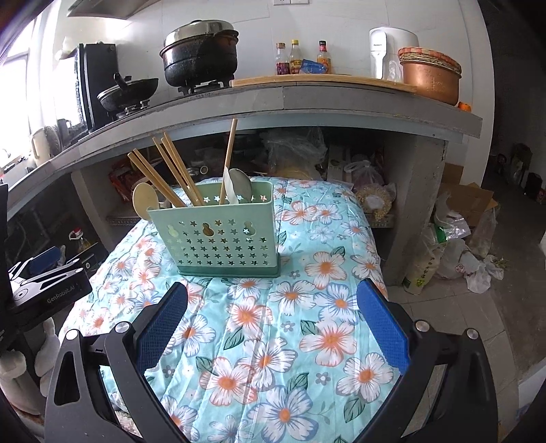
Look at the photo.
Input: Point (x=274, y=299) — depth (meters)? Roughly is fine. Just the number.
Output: 0.30
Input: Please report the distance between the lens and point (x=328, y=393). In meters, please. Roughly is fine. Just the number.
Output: 0.18
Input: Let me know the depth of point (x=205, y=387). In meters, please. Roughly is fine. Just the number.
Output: 0.19
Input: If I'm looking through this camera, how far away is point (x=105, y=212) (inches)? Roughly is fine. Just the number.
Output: 34
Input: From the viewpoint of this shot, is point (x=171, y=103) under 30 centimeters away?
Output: nope
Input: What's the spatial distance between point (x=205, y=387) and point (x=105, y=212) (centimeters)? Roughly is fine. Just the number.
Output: 107
